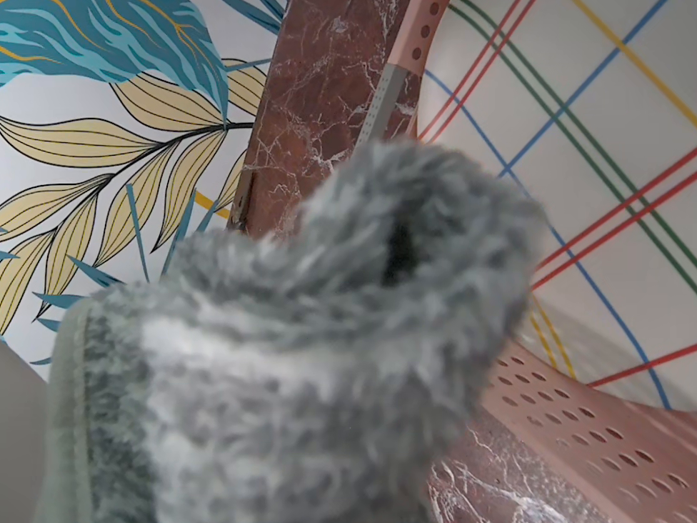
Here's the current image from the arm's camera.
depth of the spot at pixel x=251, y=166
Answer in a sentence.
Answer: The depth of the spot at pixel x=251, y=166 is 672mm.
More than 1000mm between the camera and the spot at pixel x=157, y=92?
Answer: no
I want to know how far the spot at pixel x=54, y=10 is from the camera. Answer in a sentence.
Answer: The distance between the lens and the spot at pixel x=54, y=10 is 539mm.
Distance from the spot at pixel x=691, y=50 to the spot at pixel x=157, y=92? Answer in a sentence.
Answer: The direct distance between the spot at pixel x=157, y=92 and the spot at pixel x=691, y=50 works out to 611mm.
